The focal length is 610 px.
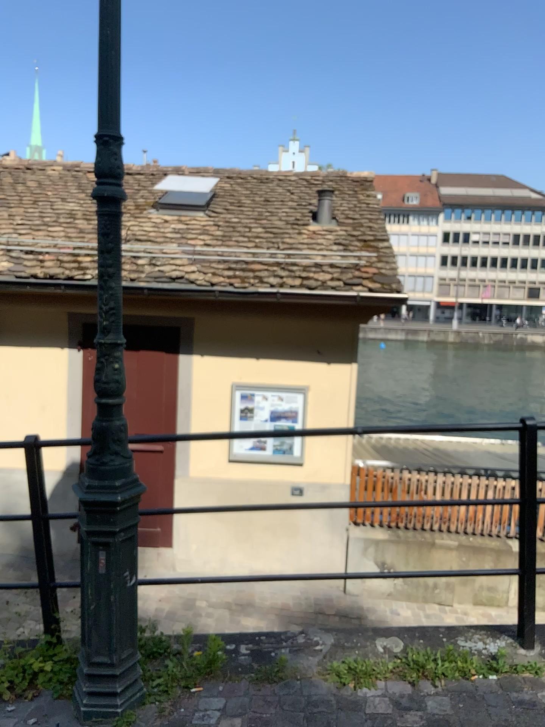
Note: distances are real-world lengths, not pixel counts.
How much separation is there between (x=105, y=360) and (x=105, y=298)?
21 cm

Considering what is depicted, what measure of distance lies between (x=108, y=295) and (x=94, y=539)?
86 centimetres

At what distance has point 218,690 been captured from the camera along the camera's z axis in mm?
2377

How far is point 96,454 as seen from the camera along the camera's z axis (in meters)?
2.15

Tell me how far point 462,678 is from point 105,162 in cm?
232

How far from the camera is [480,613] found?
9.05ft

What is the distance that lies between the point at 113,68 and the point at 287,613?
2344 millimetres

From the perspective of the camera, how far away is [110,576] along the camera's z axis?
2.20 metres

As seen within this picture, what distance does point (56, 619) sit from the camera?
2.65 m

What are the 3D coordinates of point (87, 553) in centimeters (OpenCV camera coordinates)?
(-66, 68, 217)

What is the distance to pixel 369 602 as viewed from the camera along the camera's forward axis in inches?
114

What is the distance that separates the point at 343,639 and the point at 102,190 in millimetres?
2052

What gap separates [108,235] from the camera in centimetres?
202

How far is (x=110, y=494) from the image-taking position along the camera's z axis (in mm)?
2156

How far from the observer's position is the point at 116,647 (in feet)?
7.36

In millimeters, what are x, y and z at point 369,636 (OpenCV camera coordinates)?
(411, 1185, 2648)

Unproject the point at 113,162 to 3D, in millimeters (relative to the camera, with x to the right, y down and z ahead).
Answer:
(-514, -640, 1969)
